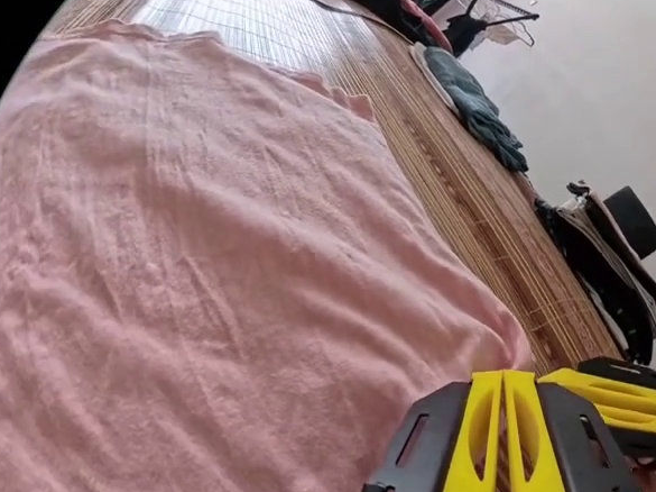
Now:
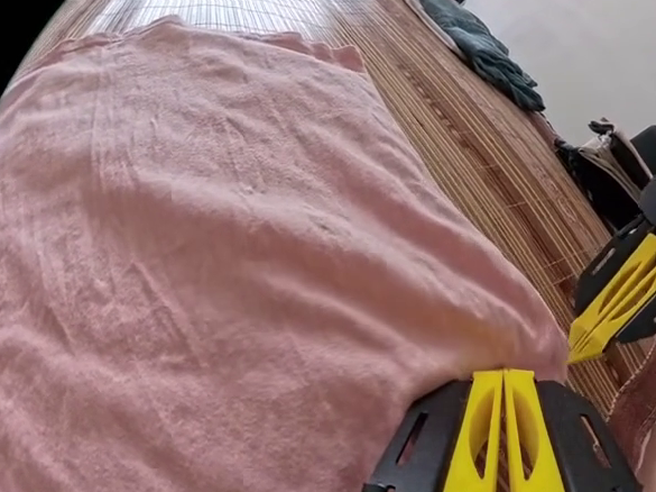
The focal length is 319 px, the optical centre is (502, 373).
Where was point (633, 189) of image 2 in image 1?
[603, 246]
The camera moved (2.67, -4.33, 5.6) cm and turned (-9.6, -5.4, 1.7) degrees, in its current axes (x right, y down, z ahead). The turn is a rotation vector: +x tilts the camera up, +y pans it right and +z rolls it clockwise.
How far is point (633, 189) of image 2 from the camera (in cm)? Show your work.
Same point in image 1: (603, 246)
Lens distortion: too large to triangulate
Depth by eye ≈ 123.7 cm
